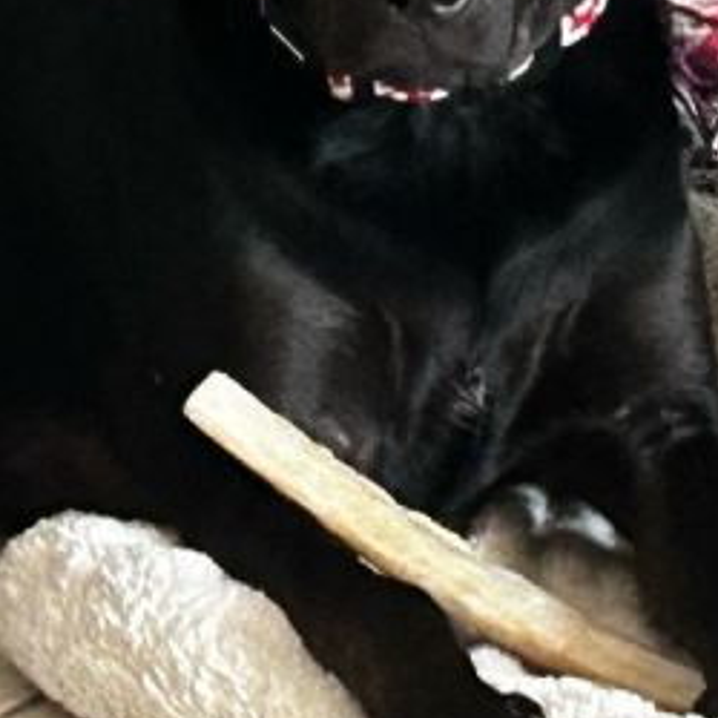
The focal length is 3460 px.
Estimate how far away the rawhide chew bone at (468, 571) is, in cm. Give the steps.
Opposite edges: (186, 402), (683, 714)
True size ≈ 33.9 cm
Size in the image = sqrt((683 - 186)^2 + (714 - 402)^2) = 587 px
Depth = focal length * true size / size in the image = 3460 * 33.9 / 587 = 199.8 cm
